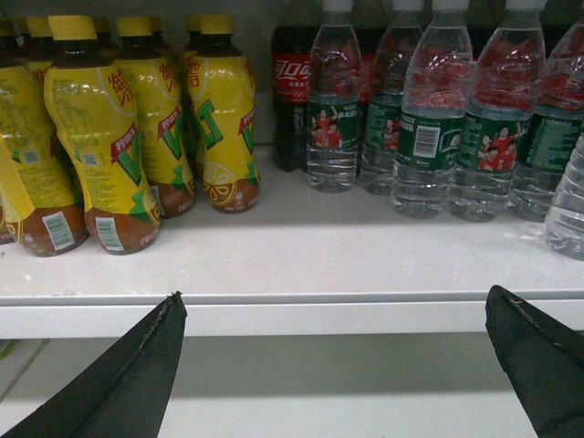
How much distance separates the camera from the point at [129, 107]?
0.303 m, roughly.

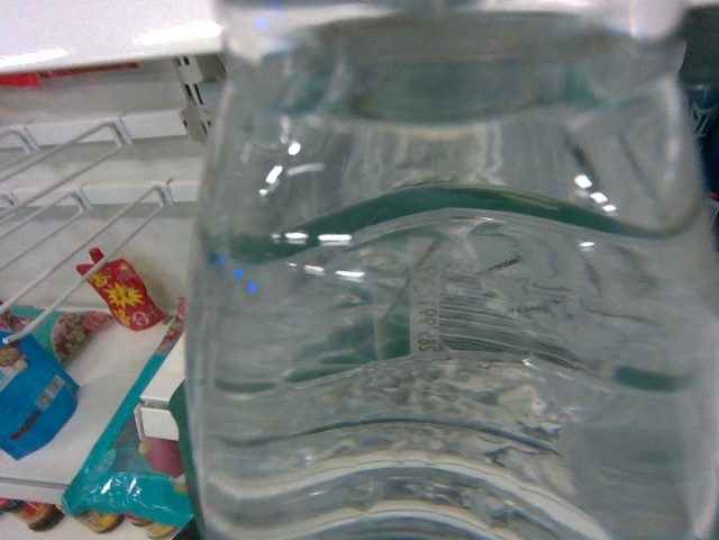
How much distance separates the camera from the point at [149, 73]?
0.553 m, roughly.

